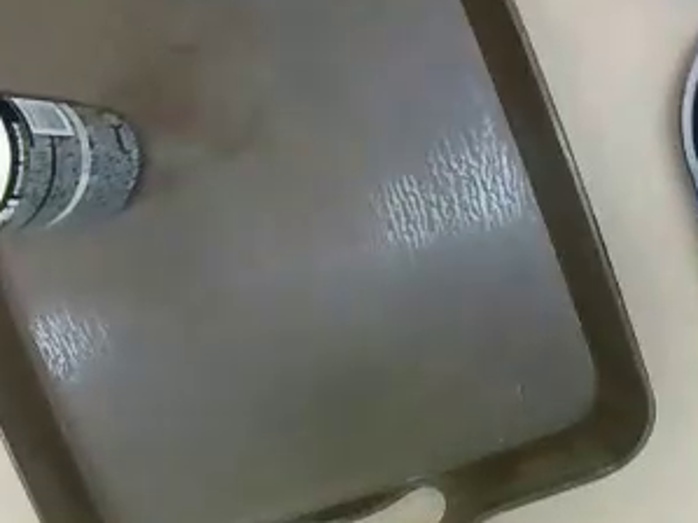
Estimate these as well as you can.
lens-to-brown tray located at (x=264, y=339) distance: 37.6 cm.
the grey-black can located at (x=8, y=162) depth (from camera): 26.2 cm.
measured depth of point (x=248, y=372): 37.9 cm.
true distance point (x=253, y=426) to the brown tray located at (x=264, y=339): 4.1 cm.
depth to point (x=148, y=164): 37.6 cm.
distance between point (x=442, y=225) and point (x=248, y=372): 10.9 cm.
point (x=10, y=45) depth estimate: 37.9 cm.
